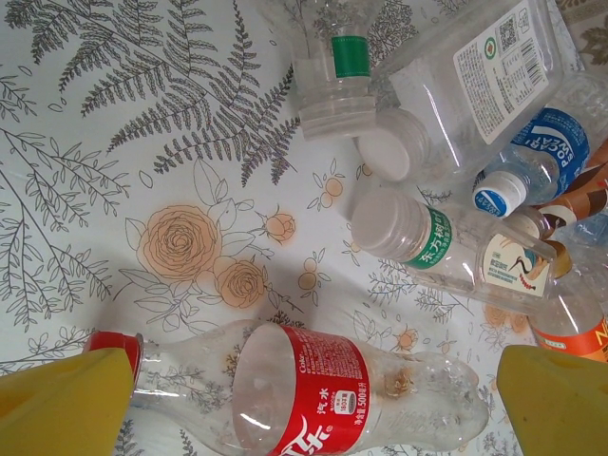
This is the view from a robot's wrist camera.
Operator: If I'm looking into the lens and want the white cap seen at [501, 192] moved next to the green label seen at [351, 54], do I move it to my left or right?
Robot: right
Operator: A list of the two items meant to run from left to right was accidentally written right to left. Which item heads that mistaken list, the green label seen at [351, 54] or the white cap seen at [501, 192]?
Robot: the white cap
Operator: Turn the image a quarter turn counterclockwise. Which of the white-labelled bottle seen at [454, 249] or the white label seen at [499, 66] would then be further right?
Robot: the white-labelled bottle
